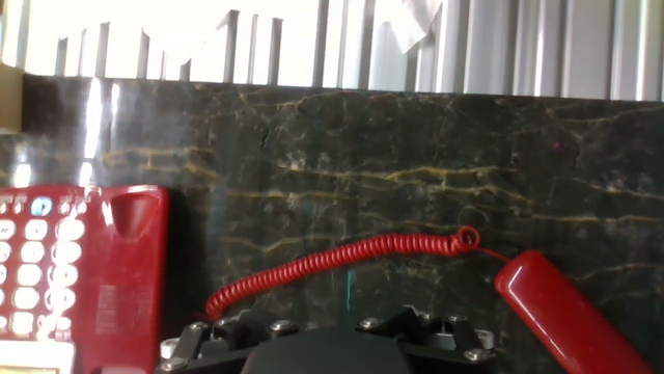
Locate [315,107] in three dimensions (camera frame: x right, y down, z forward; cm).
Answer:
(-1.6, -6.2, 38.5)

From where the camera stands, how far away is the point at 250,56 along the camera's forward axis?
15.08 inches

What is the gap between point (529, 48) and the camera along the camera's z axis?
0.387 metres

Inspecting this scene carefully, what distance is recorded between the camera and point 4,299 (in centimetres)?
34.5

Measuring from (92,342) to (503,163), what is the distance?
1.146 feet

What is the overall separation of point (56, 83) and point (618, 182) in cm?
46.9

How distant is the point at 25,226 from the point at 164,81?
0.493ft

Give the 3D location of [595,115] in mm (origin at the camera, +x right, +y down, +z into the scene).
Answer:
(215, -55, 390)

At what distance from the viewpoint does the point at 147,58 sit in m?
0.381

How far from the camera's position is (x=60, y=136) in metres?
0.382

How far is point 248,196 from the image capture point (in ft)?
1.274

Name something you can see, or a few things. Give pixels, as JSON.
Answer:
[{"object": "cord", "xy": [342, 259]}]

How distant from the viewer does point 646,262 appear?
15.68 inches

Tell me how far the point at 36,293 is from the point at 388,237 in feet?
0.882

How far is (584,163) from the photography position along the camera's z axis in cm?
39.2
